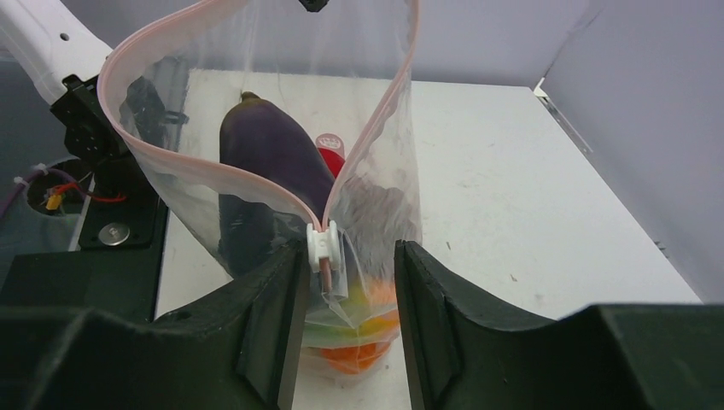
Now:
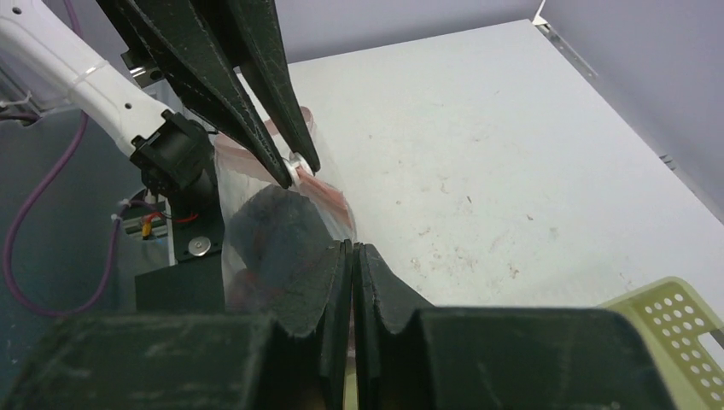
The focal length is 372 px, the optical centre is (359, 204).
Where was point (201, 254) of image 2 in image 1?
[114, 244]
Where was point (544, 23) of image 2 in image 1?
[543, 96]
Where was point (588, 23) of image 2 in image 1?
[588, 100]
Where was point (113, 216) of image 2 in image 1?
[18, 179]
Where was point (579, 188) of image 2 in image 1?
[569, 257]
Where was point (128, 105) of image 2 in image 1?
[64, 36]
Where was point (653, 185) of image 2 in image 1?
[647, 269]
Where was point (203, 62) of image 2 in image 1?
moved
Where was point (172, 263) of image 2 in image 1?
[73, 249]
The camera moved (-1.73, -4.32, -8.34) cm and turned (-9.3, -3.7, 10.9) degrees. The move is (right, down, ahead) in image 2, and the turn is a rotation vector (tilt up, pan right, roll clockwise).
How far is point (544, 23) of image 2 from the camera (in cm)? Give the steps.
In image 1: (543, 96)
Lens distortion: small
Without the rotation = (543, 96) rotated by (9.3, 3.7, -10.9) degrees = (556, -18)
Disparity in y = -18 - 23 = -41 px
Pixels from centre = -18 - 204 = -222 px
Depth = (focal length × move down - pixels from centre × move ahead) / disparity = (372 × (-4.32) - (-222) × (-8.34)) / (-41) = (-1607.04 - 1851.48) / (-41) = -3458.52 / (-41) = 84.4 cm
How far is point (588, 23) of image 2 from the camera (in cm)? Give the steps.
In image 1: (588, 100)
Lens distortion: small
Without the rotation = (588, 100) rotated by (9.3, 3.7, -10.9) degrees = (608, -25)
Disparity in y = -25 - 23 = -48 px
Pixels from centre = -25 - 204 = -229 px
Depth = (focal length × move down - pixels from centre × move ahead) / disparity = (372 × (-4.32) - (-229) × (-8.34)) / (-48) = (-1607.04 - 1909.86) / (-48) = -3516.9 / (-48) = 73.3 cm
